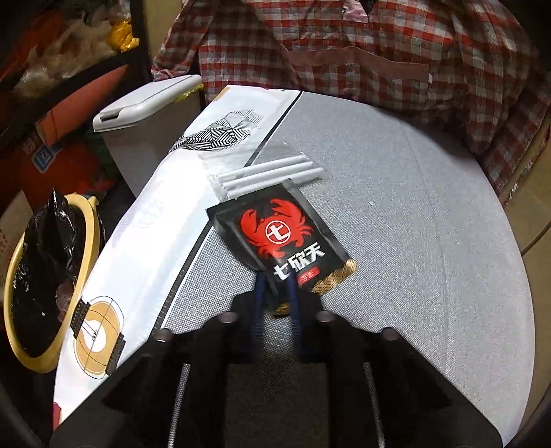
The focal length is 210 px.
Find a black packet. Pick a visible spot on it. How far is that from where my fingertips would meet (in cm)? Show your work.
Where the fingertips would meet: pixel (277, 284), depth ≈ 12.9 cm
Black packet: pixel (270, 227), depth ≈ 14.0 cm
Ahead = object depth - fingertip depth = 14.0 - 12.9 = 1.1 cm
Right of the fingertips ≈ -0.4 cm
Down from the fingertips ≈ -3.5 cm
Distance = √(ahead² + right² + down²) = √(1.1² + (-0.4)² + (-3.5)²) = 3.7 cm
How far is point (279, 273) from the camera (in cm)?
12.5
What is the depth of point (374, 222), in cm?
16.3
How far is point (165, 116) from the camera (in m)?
0.332
